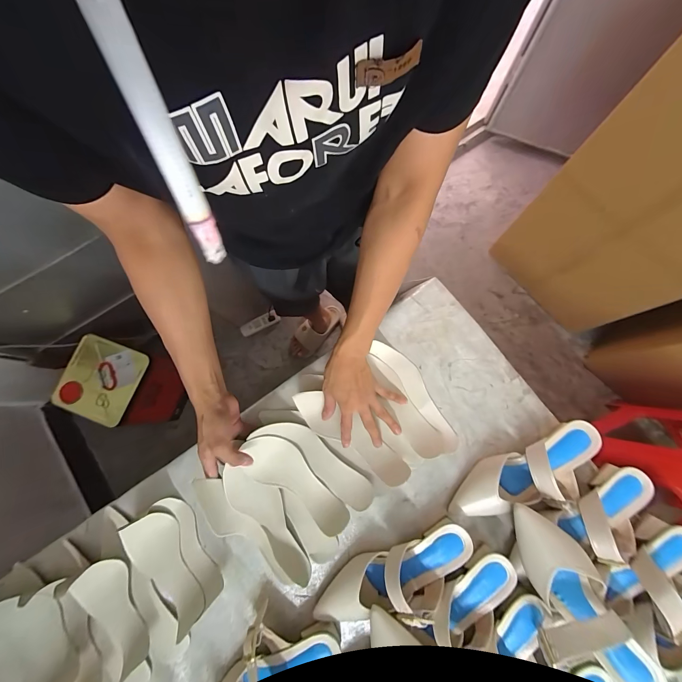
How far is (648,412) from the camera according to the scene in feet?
3.472

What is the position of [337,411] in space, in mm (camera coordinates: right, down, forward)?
(-5, 122, 513)

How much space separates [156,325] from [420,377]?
0.415m

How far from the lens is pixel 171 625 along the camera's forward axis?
17.75 inches

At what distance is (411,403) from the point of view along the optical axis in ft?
1.688

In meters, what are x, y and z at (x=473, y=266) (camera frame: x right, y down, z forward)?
(0.599, -0.336, 1.345)

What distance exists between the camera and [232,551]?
0.476 m

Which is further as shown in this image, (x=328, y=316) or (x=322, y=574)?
(x=328, y=316)

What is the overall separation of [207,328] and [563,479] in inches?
22.88

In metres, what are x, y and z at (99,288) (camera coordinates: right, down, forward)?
(-0.683, -0.149, 0.842)

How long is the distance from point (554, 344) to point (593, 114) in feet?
2.851

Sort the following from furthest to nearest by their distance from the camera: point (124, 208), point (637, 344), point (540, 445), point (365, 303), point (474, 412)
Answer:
point (637, 344), point (474, 412), point (540, 445), point (365, 303), point (124, 208)

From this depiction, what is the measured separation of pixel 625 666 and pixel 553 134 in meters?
1.579

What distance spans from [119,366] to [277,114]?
3.183 feet

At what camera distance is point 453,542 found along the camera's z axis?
1.441 feet

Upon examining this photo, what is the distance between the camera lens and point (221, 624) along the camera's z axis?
0.456m

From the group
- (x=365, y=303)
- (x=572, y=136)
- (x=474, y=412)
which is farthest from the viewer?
(x=572, y=136)

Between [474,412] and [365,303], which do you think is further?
[474,412]

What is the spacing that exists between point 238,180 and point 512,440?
543 millimetres

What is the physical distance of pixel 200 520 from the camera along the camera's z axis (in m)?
0.489

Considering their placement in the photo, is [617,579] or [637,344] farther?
[637,344]

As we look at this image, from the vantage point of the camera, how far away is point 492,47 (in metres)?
0.208

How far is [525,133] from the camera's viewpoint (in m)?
1.257
